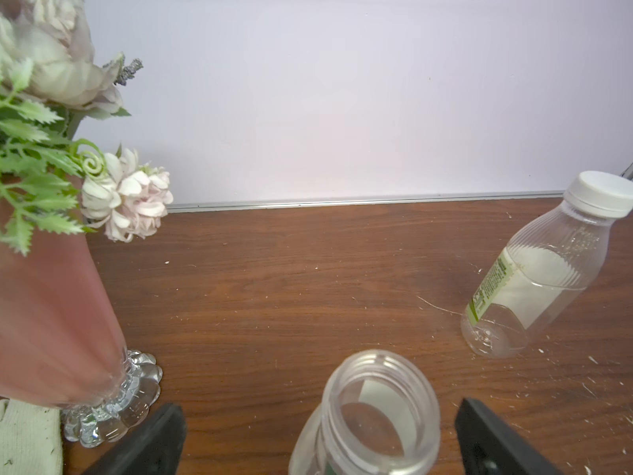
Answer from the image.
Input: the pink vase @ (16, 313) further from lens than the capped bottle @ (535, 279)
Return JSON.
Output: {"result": false}
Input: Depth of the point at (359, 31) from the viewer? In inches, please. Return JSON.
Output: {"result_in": 16.5}
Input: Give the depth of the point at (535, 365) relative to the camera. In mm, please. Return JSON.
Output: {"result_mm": 318}
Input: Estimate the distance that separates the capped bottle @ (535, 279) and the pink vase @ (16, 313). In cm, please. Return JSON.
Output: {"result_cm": 37.8}
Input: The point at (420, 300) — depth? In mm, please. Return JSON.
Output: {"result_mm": 380}
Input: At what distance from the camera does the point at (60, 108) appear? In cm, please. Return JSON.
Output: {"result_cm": 11.2}
